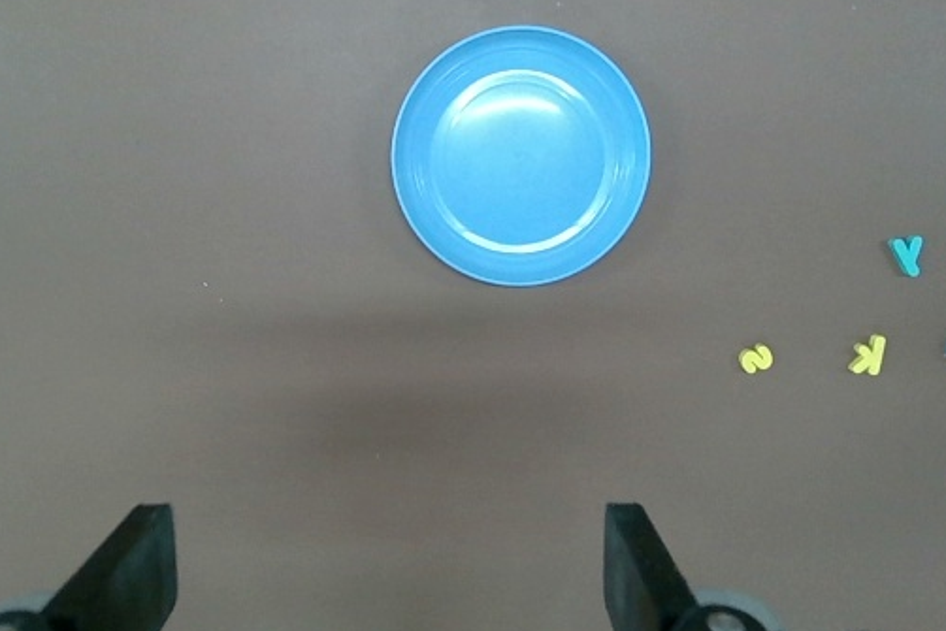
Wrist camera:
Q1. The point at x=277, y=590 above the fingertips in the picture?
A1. No.

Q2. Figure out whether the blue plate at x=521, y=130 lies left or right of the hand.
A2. Right.

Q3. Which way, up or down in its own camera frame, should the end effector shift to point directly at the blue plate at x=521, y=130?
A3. Up.

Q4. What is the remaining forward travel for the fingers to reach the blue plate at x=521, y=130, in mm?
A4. 417 millimetres.

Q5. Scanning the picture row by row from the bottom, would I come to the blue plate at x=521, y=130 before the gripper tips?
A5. No.

